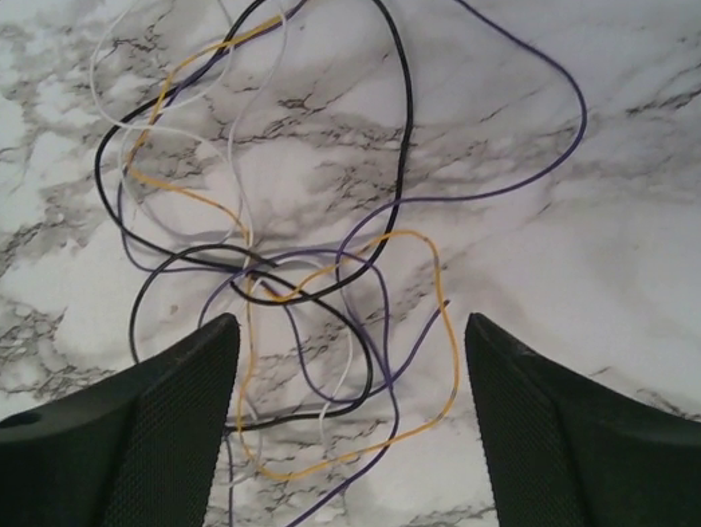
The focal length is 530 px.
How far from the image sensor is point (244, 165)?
0.26 metres

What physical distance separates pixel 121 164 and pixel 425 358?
192 millimetres

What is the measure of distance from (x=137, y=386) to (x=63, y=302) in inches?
9.83

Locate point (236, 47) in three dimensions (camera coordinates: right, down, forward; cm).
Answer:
(-5.6, -10.6, 25.8)

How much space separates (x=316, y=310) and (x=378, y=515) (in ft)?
0.32

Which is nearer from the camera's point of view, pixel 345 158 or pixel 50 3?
pixel 345 158

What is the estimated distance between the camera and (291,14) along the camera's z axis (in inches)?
9.74

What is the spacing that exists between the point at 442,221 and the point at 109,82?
20.0 cm

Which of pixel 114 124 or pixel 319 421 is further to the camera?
pixel 114 124

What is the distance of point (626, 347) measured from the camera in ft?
0.66

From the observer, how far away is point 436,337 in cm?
22.8

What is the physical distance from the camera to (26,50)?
0.31m

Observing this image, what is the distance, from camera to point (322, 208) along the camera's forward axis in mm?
245

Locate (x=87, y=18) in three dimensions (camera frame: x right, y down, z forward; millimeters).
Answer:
(-146, -136, 292)

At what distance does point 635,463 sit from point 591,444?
0.01m

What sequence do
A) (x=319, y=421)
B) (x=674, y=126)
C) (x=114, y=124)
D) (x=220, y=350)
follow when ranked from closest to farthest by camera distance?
1. (x=220, y=350)
2. (x=674, y=126)
3. (x=319, y=421)
4. (x=114, y=124)

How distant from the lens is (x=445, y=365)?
0.23 m

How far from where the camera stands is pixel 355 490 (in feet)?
0.80

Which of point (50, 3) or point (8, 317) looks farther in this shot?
point (8, 317)

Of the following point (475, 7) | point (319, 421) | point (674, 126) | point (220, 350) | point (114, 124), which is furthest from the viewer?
point (114, 124)

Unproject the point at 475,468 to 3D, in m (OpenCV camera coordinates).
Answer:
(0.053, 0.088, 0.224)

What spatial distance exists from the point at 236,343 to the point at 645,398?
158 millimetres

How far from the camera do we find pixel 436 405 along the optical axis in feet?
0.75
